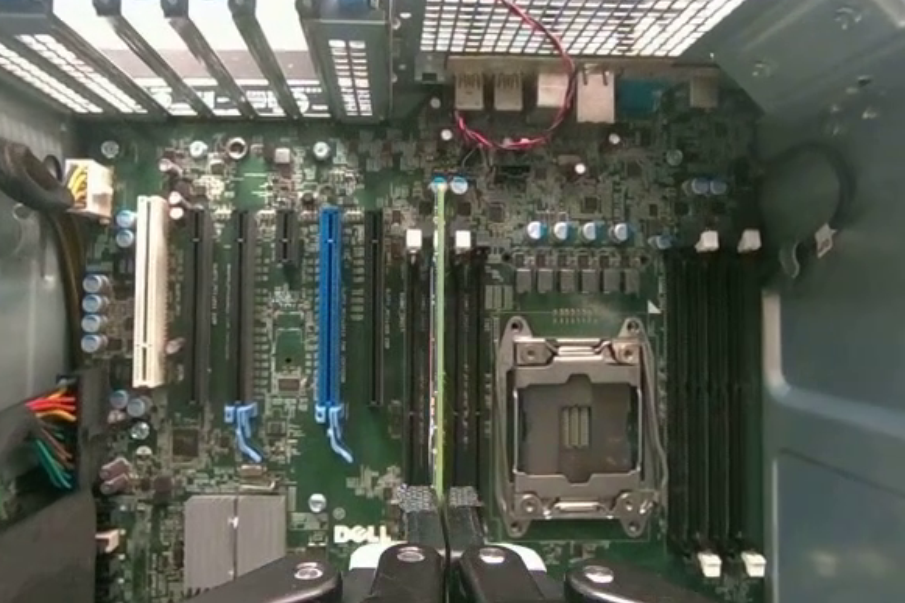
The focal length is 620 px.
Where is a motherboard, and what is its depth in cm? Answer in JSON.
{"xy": [338, 317], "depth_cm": 28.4}
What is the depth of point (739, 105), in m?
0.301
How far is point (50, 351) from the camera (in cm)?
27.2
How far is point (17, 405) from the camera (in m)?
0.234
